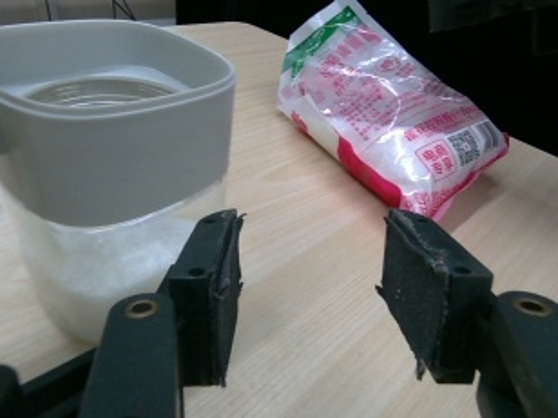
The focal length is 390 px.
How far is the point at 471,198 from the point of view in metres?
0.297

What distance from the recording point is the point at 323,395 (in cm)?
15.8

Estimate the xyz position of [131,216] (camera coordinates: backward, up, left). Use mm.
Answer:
(-120, -2, 45)

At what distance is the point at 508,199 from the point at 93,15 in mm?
1660

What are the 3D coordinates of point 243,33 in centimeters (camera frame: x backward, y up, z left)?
(-55.7, 24.9, 5.0)

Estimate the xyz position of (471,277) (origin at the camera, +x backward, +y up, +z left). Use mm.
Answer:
(-71, -13, -35)

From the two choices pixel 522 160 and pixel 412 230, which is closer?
pixel 412 230

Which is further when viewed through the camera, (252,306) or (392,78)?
(392,78)

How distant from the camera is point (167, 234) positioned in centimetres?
13.9

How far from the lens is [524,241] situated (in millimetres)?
264

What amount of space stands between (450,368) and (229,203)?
184 mm

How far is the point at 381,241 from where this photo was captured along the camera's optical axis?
239mm

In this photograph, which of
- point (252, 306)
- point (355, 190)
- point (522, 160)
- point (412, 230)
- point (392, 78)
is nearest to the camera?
point (412, 230)

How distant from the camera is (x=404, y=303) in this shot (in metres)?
0.091

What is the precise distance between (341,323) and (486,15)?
0.726 feet

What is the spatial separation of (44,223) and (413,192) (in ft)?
0.638

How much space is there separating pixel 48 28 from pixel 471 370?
16.8 centimetres

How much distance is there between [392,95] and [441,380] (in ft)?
0.761

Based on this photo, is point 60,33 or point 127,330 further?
point 60,33

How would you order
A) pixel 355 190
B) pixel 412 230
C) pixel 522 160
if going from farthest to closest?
pixel 522 160 > pixel 355 190 > pixel 412 230

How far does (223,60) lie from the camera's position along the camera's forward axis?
136 mm

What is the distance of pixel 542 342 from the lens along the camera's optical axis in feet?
0.192

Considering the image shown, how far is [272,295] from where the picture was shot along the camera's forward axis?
0.193 m
